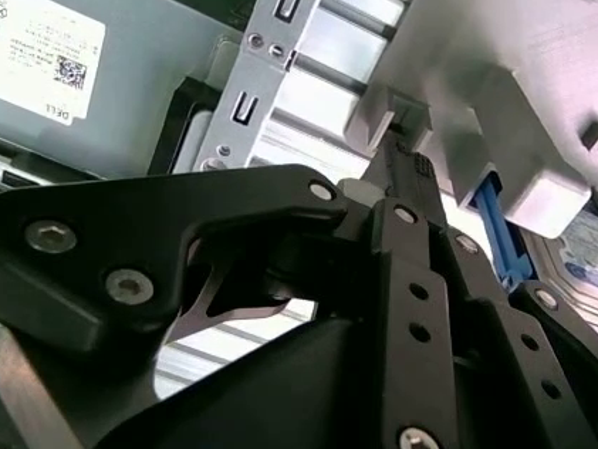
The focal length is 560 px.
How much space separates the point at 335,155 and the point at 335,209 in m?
0.275

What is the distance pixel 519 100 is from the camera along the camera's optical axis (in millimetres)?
291

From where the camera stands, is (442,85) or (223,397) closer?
(223,397)

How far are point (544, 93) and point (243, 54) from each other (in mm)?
236

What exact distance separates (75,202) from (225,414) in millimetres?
40

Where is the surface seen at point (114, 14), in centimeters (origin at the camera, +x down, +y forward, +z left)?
(-6.9, 19.0, 6.0)

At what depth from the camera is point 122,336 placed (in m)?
0.072

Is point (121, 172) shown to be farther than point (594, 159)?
No

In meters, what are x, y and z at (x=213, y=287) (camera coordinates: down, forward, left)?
(0.012, 0.106, 0.015)

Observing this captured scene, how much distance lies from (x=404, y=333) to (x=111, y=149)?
0.546ft

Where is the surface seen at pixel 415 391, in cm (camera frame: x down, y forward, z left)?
(2.1, 7.1, -1.5)

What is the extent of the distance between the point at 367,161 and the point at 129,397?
32.4 centimetres

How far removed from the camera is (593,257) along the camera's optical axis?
0.961 ft

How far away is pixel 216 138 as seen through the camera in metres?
0.195

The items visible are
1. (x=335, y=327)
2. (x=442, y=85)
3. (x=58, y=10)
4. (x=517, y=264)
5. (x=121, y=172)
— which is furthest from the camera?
(x=442, y=85)

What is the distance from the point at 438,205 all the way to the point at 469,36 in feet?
0.745

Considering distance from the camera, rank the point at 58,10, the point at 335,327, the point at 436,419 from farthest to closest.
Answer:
the point at 58,10, the point at 335,327, the point at 436,419

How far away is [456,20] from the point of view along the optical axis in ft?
1.054

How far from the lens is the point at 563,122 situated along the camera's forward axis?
0.346m

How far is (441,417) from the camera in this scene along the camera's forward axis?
0.226 feet

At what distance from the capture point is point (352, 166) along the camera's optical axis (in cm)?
38.9

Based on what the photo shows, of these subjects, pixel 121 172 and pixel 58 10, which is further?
pixel 121 172

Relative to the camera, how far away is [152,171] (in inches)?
8.19
